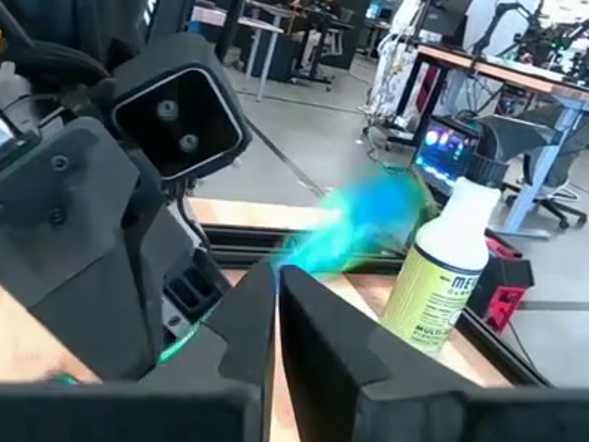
> For the log: distance between the spray bottle @ x=442, y=283 and the spot at pixel x=284, y=298?
1.4ft
> Compute the depth of the spot at pixel x=284, y=298 in camera coordinates.
0.3ft.
> Estimate how far the spot at pixel x=525, y=213 lies from the spot at pixel x=409, y=43 in the physical scene.
Approximately 5.7ft.
> What's the range from the camera to the spray bottle @ x=442, y=283?
Around 1.6ft.
